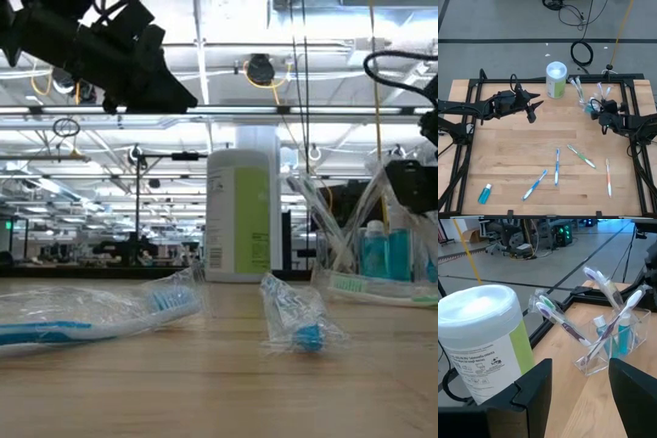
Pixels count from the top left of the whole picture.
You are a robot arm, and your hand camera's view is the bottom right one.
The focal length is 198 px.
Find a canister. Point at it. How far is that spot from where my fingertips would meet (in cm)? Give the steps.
Where the fingertips would meet: at (579, 364), depth ≈ 11.0 cm
Canister: at (484, 343), depth ≈ 21.4 cm
Ahead = object depth − fingertip depth = 21.4 − 11.0 = 10.4 cm
Right of the fingertips ≈ -9.4 cm
Down from the fingertips ≈ -0.5 cm
Straight-line distance = √(ahead² + right² + down²) = √(10.4² + (-9.4)² + (-0.5)²) = 14.0 cm
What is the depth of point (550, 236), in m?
4.276
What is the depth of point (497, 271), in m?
3.660
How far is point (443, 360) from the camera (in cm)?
177.4
